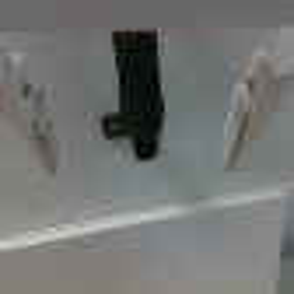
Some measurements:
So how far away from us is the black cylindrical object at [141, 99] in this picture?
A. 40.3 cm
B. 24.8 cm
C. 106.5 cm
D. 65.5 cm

B. 24.8 cm

